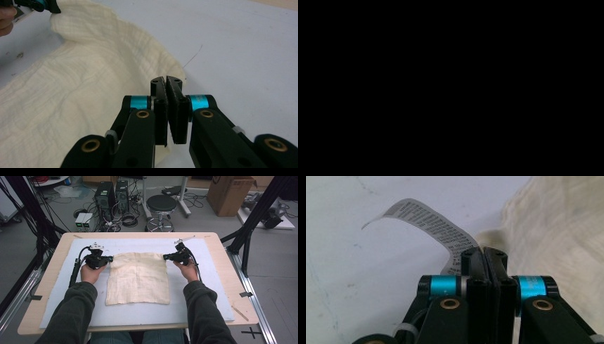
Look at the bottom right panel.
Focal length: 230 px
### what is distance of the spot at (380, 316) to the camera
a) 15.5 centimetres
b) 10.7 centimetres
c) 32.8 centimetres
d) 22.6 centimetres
a)

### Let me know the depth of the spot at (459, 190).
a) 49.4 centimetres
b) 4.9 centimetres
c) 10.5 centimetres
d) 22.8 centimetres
d)

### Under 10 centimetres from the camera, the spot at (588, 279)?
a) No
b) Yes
a)

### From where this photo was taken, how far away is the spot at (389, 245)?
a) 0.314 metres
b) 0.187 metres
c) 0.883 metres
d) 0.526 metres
b)

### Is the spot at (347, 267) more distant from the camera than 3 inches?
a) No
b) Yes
b)

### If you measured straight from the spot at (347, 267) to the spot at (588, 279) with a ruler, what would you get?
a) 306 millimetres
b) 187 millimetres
b)

